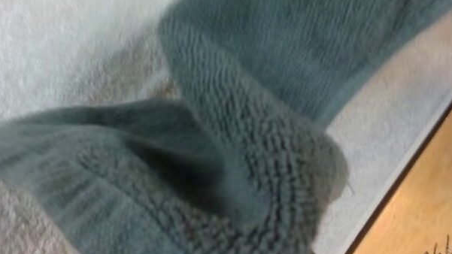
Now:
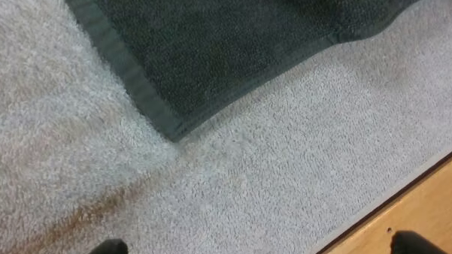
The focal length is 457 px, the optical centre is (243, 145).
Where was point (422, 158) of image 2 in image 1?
[340, 247]
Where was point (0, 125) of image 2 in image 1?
out of view
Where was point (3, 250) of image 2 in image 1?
out of view
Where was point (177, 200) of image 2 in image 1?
out of view
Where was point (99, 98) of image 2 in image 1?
out of view
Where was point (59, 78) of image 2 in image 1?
out of view
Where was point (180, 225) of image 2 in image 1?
out of view
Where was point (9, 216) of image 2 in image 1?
out of view
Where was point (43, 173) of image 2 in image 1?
out of view
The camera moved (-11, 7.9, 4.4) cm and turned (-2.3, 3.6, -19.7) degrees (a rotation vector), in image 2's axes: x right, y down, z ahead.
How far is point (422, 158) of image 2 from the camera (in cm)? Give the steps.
Same point in image 1: (340, 247)
Lens distortion: small
With the camera's turn undone = (340, 247) rotated by (2.3, -3.6, 19.7) degrees = (274, 249)
Disparity in x = 274 − 422 = -148 px
Pixels from centre = 274 − 243 = 31 px
Depth = (focal length × move right − pixels from centre × move ahead) / disparity = (457 × (-11) − 31 × 4.4) / (-148) = (-5027 − 136.4) / (-148) = -5163.4 / (-148) = 34.9 cm
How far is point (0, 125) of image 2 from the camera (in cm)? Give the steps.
Same point in image 1: out of view, so can't triangulate
Depth by eye ≈ 23.2 cm
